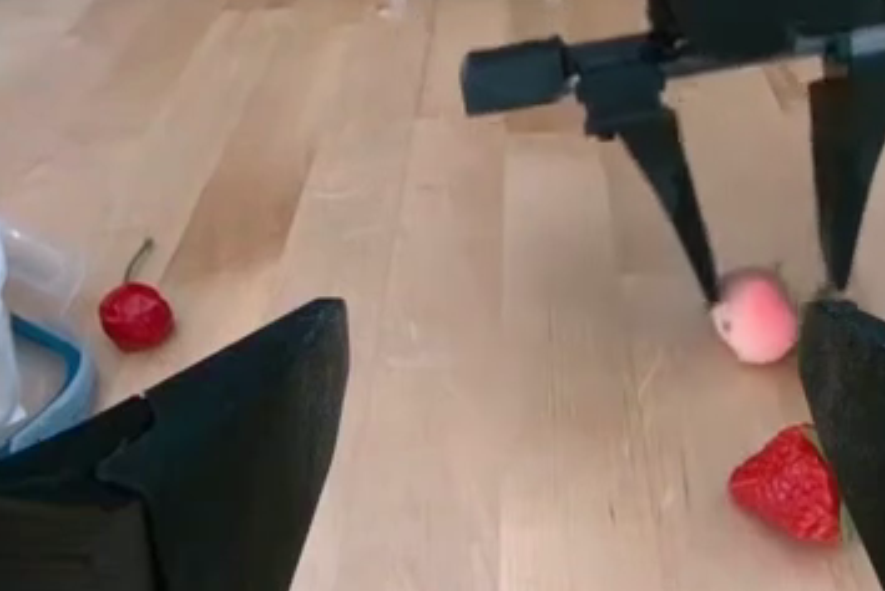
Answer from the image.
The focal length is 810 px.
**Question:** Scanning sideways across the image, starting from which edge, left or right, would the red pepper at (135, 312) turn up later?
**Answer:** right

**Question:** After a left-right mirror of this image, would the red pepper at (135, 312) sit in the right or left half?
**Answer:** right

